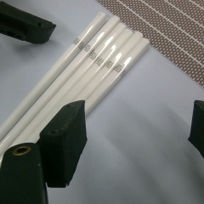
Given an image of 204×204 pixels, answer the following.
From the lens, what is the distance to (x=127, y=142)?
0.12 metres

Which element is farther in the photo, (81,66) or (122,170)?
(81,66)

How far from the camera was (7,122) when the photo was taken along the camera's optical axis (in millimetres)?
140

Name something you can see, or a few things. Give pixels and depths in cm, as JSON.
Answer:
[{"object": "chopsticks", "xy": [84, 71], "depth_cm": 13.5}]

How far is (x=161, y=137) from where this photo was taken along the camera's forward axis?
0.377 ft

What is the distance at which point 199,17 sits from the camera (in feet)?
0.44

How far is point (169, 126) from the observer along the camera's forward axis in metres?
0.12

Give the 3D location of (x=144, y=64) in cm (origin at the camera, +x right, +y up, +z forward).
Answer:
(3.1, 2.8, 13.3)

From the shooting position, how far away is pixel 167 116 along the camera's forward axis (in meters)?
0.12

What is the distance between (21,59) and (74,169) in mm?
114

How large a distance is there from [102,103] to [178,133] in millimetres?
55

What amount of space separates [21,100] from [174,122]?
112mm

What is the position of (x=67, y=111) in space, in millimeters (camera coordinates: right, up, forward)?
(-15, -4, 85)

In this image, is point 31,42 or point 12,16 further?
point 31,42

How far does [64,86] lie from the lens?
0.14 m

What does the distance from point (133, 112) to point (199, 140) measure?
0.05 meters

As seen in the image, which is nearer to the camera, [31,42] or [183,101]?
[183,101]

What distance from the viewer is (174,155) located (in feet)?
0.36
